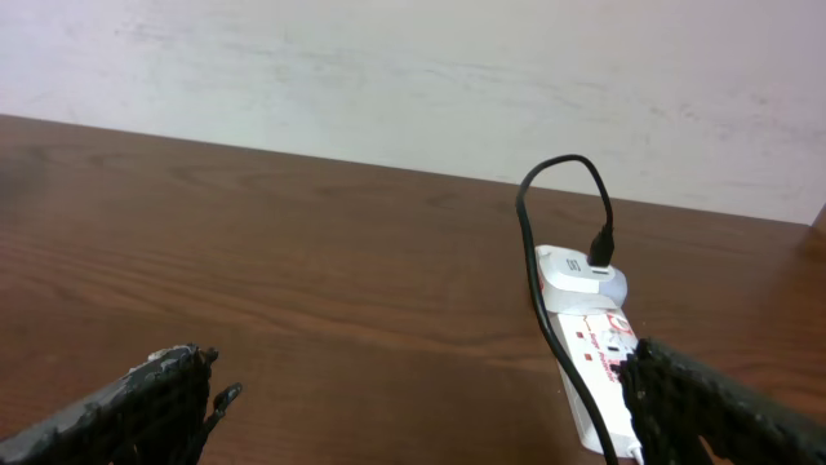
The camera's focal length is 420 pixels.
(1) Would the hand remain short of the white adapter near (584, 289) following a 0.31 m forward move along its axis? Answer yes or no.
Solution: No
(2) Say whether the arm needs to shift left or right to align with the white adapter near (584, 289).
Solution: Right
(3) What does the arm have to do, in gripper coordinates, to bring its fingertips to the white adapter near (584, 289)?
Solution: 0.138 m right, then 0.110 m down, then 0.212 m forward
